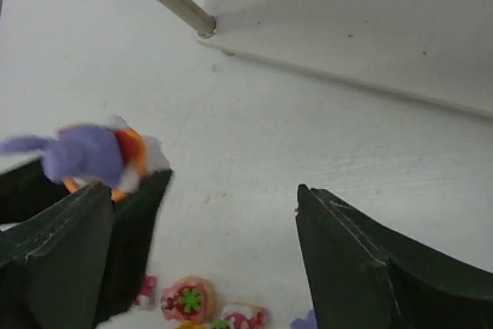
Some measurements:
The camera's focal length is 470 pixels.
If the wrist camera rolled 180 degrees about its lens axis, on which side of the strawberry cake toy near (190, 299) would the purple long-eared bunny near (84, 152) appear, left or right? Right.
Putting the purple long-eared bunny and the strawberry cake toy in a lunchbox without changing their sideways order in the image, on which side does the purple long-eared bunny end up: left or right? Left.
